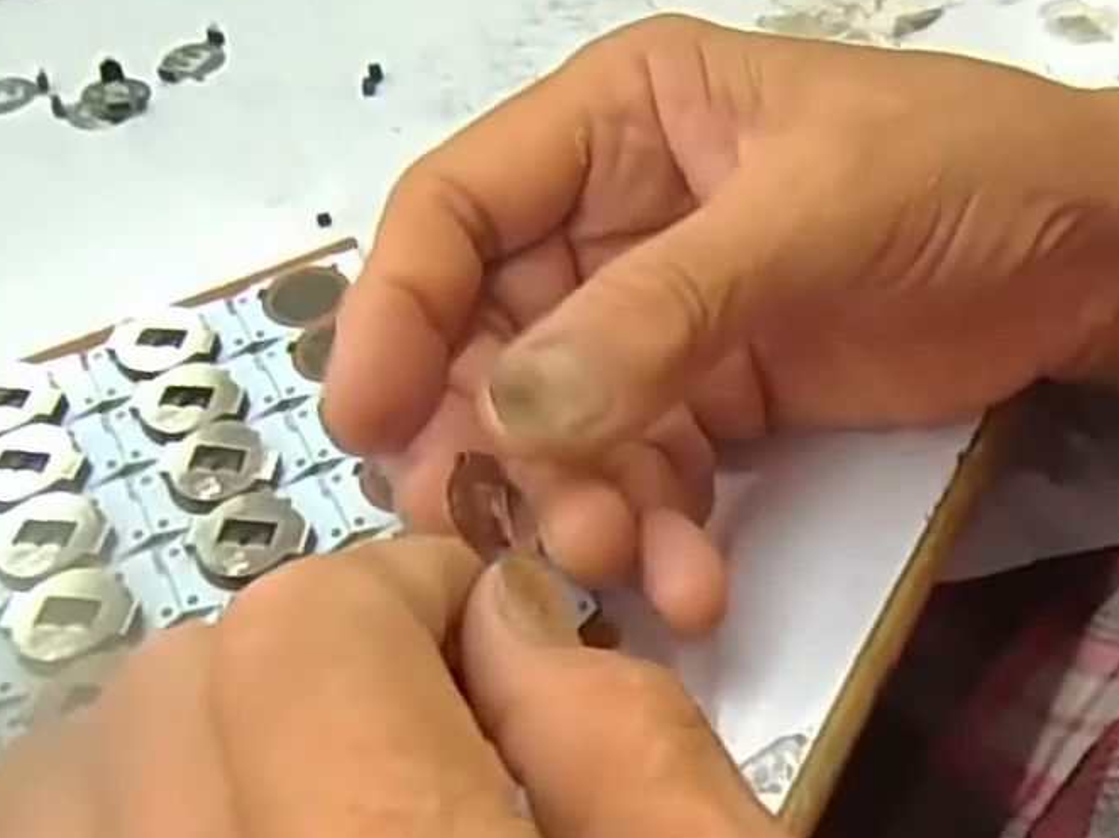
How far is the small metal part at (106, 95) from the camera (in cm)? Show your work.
Endpoints: (69, 125), (138, 79)
Actual size ~ 2.2 cm
Size in the image = sqrt((138 - 69)**2 + (125 - 79)**2) = 83 px
Focal length ~ 1200 px
Distance = focal length * actual size / size in the image = 1200 * 2.2 / 83 = 31.8 cm
